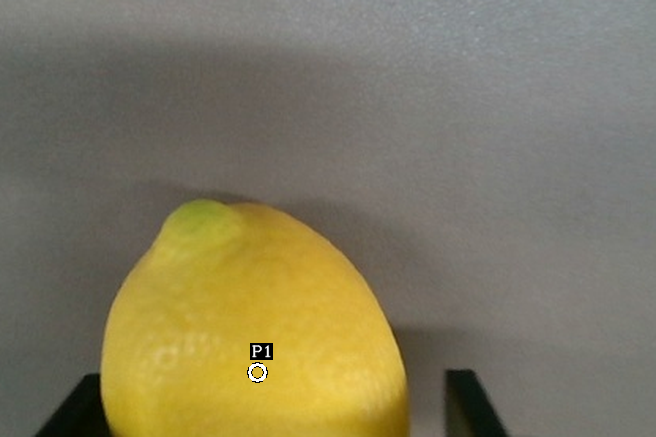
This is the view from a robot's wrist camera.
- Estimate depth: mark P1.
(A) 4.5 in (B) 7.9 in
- A
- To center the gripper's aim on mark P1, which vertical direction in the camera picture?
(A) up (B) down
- A
